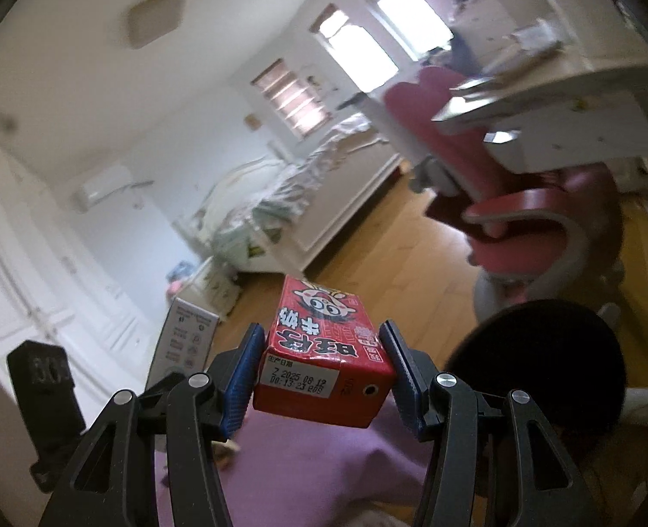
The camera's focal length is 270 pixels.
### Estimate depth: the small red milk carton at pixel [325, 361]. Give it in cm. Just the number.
9

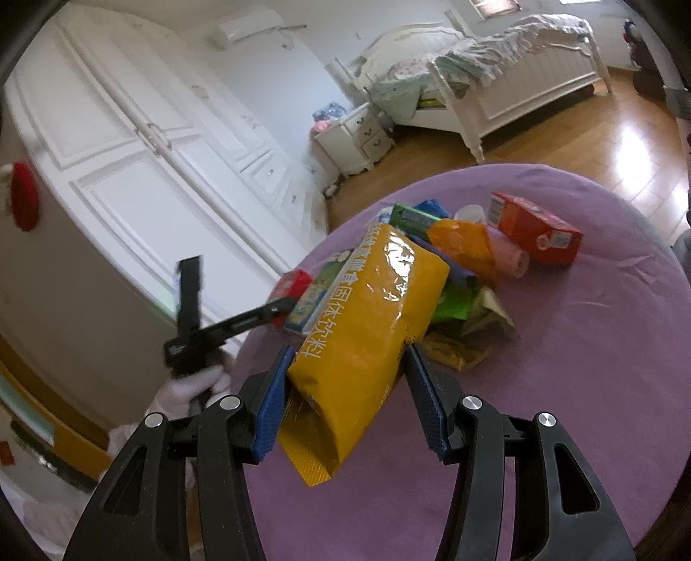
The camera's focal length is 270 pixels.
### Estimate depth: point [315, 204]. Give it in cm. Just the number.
211

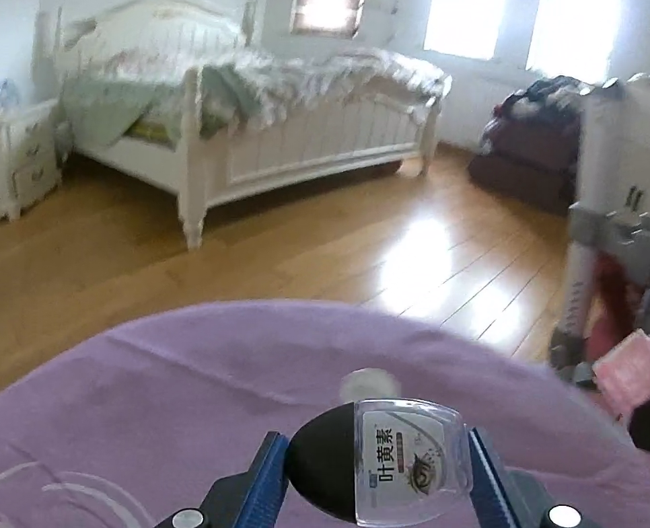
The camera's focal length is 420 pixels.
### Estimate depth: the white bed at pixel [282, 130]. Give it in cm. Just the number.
179

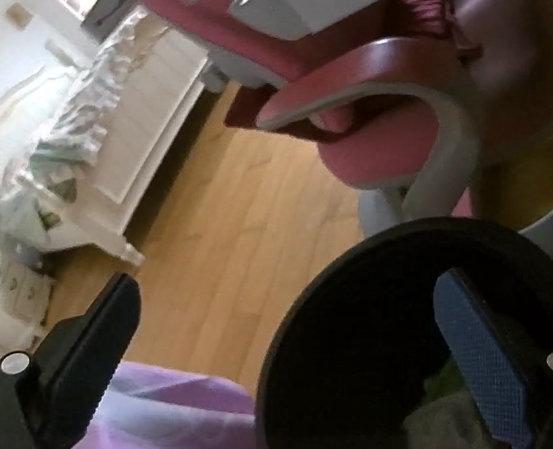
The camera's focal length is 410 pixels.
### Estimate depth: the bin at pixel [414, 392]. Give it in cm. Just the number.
50

